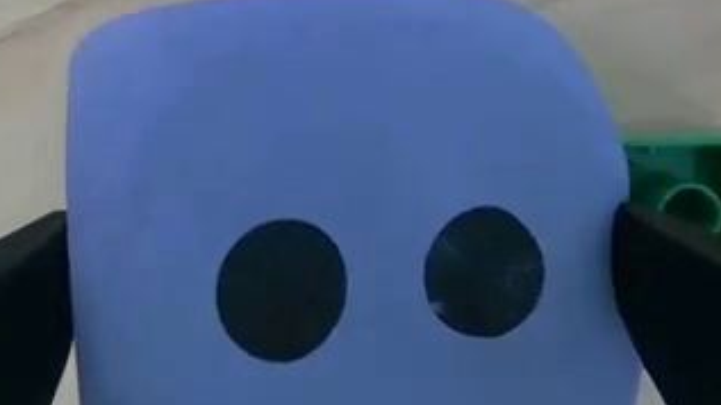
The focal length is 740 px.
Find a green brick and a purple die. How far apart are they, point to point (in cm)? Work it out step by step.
Green brick: at (703, 192), depth ≈ 12.6 cm
Purple die: at (346, 244), depth ≈ 9.7 cm
Offset in the image plane ≈ 6.4 cm
Depth offset = 12.6 - 9.7 = 2.9 cm
Straight-line distance = √(offset in the image plane² + depth offset²) = √(6.4² + 2.9²) = 7.0 cm
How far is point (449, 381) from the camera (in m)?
0.098
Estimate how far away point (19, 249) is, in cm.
9.0
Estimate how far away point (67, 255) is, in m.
0.097
